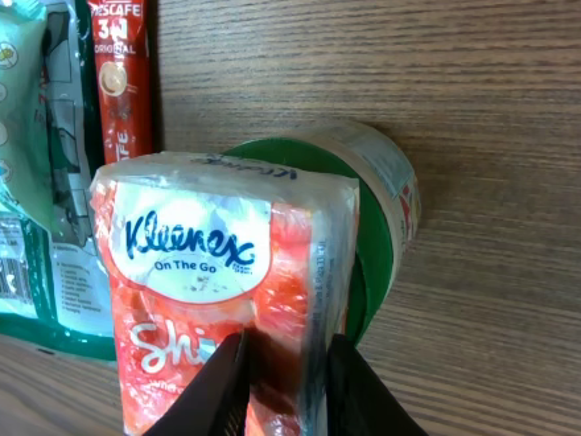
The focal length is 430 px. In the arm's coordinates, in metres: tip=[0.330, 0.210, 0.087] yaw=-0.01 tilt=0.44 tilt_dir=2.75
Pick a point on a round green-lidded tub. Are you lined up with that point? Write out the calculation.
Round green-lidded tub: pixel (383, 205)
Spot straight below the gripper: (286, 354)
Error right in the picture ≈ 0.012 m
Error up in the picture ≈ 0.025 m
Picture right, in the arm's axes = (cos(yaw), sin(yaw)) = (cos(-0.01), sin(-0.01)) = (1.000, -0.010)
Picture up, in the arm's axes = (-sin(yaw), cos(yaw)) = (0.010, 1.000)
Move = error right · picture right + error up · picture up = 0.012 · (1.000, -0.010) + 0.025 · (0.010, 1.000) = (0.012, 0.025) m
Target = tip + move = (0.330, 0.210) + (0.012, 0.025) = (0.342, 0.235) m
Distance to move = √(0.012² + 0.025²) = 0.028 m
Lined up (within 0.02 m)? 0.028 ≥ 0.02, so no
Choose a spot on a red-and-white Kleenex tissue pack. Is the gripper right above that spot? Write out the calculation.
Red-and-white Kleenex tissue pack: pixel (215, 258)
Spot straight below the gripper: (286, 354)
Error right in the picture ≈ -0.010 m
Error up in the picture ≈ 0.025 m
Picture right, in the arm's axes = (cos(yaw), sin(yaw)) = (cos(-0.01), sin(-0.01)) = (1.000, -0.010)
Picture up, in the arm's axes = (-sin(yaw), cos(yaw)) = (0.010, 1.000)
Move = error right · picture right + error up · picture up = -0.010 · (1.000, -0.010) + 0.025 · (0.010, 1.000) = (-0.010, 0.025) m
Target = tip + move = (0.330, 0.210) + (-0.010, 0.025) = (0.320, 0.235) m
Distance to move = √((-0.010)² + 0.025²) = 0.027 m
Lined up (within 0.02 m)? 0.027 ≥ 0.02, so no
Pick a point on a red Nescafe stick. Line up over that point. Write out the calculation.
Red Nescafe stick: pixel (120, 73)
Spot straight below the gripper: (286, 354)
Error right in the picture ≈ -0.128 m
Error up in the picture ≈ 0.061 m
Picture right, in the arm's axes = (cos(yaw), sin(yaw)) = (cos(-0.01), sin(-0.01)) = (1.000, -0.010)
Picture up, in the arm's axes = (-sin(yaw), cos(yaw)) = (0.010, 1.000)
Move = error right · picture right + error up · picture up = -0.128 · (1.000, -0.010) + 0.061 · (0.010, 1.000) = (-0.127, 0.062) m
Target = tip + move = (0.330, 0.210) + (-0.127, 0.062) = (0.203, 0.272) m
Distance to move = √((-0.127)² + 0.062²) = 0.141 m
Lined up before the move (within 0.02 m)? 0.141 ≥ 0.02, so no
